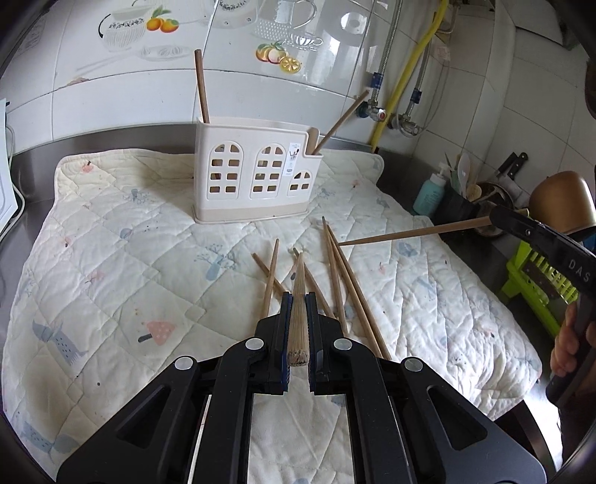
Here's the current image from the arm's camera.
The white holder @ (253, 175) has a depth from the camera of thirty centimetres.
The point at (145, 379) and the white holder @ (253, 175) sit about twenty-seven centimetres from each other.
The distance from the point at (223, 168) to the point at (411, 250) is thirty-four centimetres.
The distance from the point at (400, 59) to the point at (462, 179) is thirty-seven centimetres.
Measured from the camera, the point at (462, 179) is forty-nine centimetres away.
Measured point to point, the point at (421, 364) and the point at (290, 83) are fifty centimetres apart.
